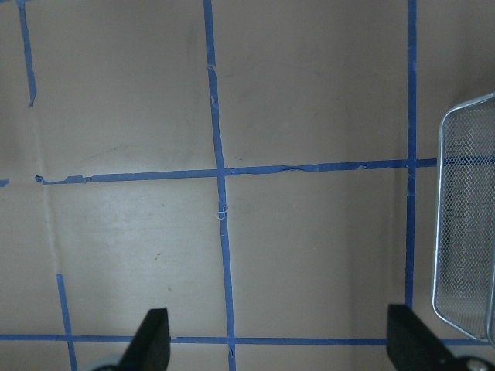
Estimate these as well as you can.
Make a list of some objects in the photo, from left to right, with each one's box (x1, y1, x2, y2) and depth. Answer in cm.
1. small white hook: [215, 205, 227, 220]; 47.7 cm
2. silver wire mesh basket: [432, 94, 495, 345]; 45.9 cm

